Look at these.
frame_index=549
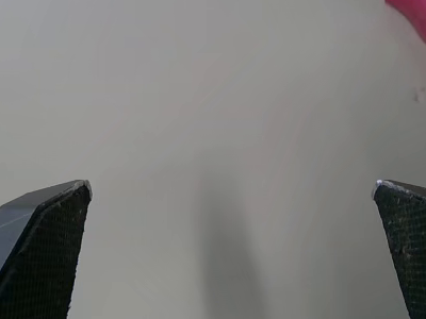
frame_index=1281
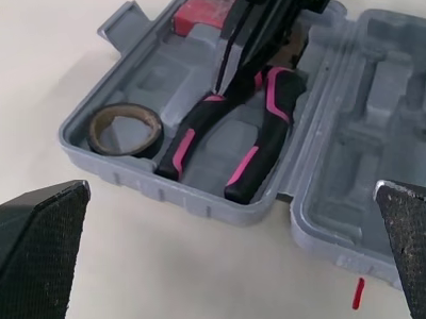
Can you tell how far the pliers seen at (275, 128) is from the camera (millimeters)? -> 229
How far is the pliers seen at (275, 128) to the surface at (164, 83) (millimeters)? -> 81
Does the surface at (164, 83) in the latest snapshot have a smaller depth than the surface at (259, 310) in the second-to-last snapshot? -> no
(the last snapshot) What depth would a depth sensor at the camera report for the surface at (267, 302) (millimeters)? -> 189
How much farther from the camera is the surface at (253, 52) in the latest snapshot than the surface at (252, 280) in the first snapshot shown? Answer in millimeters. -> 82
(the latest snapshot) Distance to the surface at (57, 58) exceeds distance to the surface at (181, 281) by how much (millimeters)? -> 97
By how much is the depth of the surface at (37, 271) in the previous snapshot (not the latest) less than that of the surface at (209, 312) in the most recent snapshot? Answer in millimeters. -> 118
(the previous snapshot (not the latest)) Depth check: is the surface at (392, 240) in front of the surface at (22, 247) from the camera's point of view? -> no
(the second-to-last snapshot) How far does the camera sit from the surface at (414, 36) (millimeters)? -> 185
